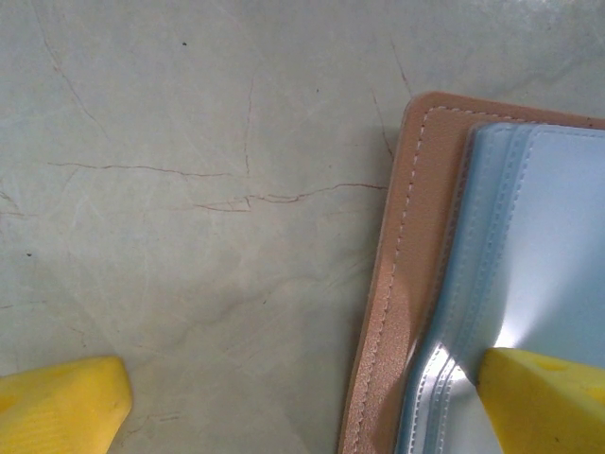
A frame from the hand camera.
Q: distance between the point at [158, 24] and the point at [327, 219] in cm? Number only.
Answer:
5.6
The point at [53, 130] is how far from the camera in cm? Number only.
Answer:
8.0
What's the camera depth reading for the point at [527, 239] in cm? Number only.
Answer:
8.0
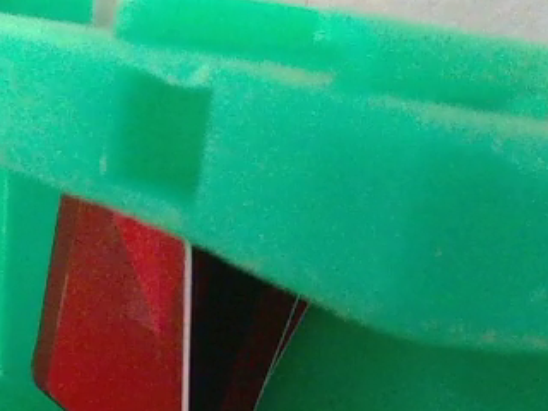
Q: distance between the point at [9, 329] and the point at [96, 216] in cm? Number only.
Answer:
5.5
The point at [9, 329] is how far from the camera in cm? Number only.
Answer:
16.9
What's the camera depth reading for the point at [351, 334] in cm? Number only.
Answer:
12.0
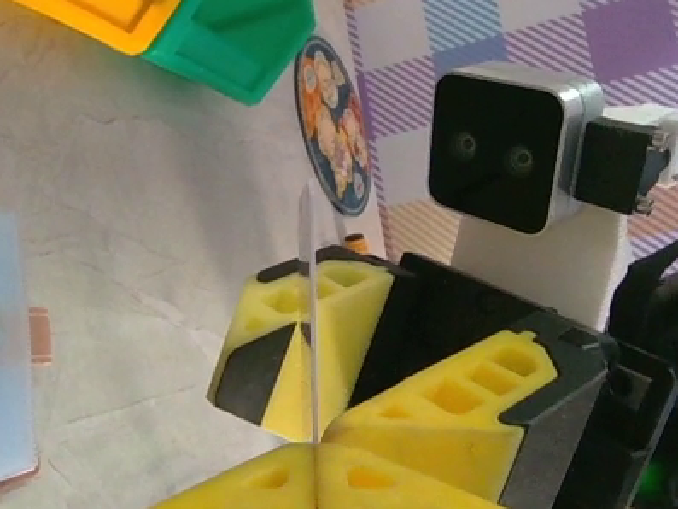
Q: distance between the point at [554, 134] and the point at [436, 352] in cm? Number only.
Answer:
7.3
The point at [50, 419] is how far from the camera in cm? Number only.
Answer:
27.2
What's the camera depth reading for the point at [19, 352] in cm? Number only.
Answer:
24.0
